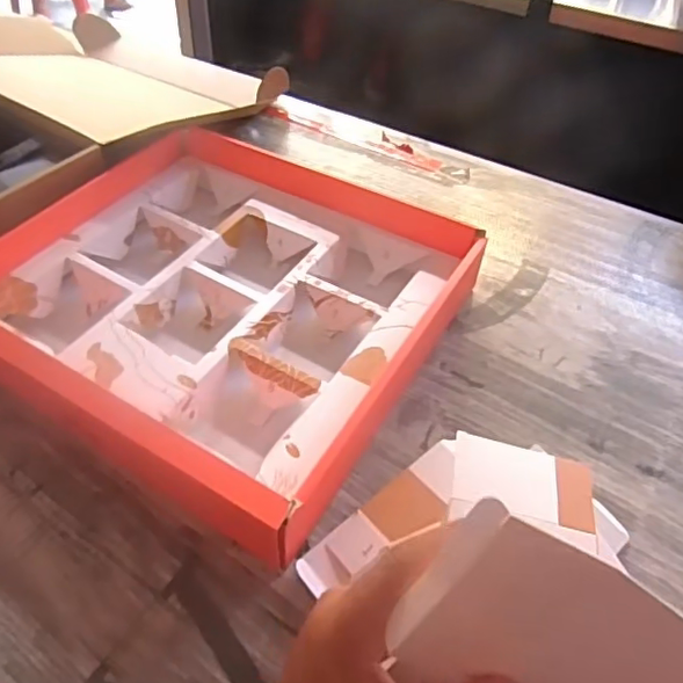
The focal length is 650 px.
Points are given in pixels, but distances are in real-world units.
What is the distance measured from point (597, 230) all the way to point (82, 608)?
60.7cm

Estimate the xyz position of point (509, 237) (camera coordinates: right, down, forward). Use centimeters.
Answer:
(18.1, -11.5, 70.7)

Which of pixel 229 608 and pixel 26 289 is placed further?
pixel 26 289

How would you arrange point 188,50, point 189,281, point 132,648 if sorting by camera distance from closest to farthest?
point 132,648 < point 189,281 < point 188,50

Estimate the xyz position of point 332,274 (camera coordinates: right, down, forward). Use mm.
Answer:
(-10, -69, 649)

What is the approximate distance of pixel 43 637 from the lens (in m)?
0.429

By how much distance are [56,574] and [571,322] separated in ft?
1.558

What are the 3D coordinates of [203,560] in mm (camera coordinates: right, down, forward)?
(-95, 147, 462)

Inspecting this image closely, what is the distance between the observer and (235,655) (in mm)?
427

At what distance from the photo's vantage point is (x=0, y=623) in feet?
1.420

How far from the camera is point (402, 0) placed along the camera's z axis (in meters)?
1.514

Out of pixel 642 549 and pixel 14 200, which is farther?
pixel 14 200

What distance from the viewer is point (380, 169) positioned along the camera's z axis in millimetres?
785

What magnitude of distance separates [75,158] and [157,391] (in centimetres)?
30.3

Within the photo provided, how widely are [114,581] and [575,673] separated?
29.5cm

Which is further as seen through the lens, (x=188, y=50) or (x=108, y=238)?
(x=188, y=50)

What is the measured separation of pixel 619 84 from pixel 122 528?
1.135m

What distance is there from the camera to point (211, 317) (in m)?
0.605

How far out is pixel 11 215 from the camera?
611 mm

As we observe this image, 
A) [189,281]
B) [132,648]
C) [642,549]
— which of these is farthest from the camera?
[189,281]

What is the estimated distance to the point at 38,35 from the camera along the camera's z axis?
35.81 inches

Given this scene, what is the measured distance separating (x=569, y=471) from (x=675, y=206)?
0.981 m

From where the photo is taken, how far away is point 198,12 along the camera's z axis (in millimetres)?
1361
